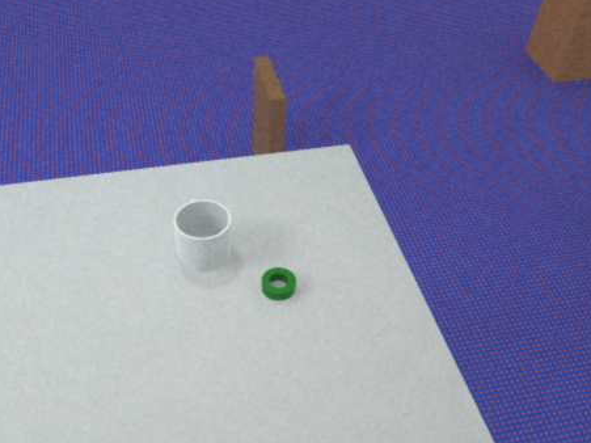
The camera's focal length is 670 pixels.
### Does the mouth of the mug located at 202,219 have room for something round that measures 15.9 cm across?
no

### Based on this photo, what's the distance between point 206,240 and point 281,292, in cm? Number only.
14.8

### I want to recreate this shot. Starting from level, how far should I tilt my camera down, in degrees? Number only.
43

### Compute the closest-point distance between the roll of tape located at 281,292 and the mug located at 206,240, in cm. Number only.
7.5

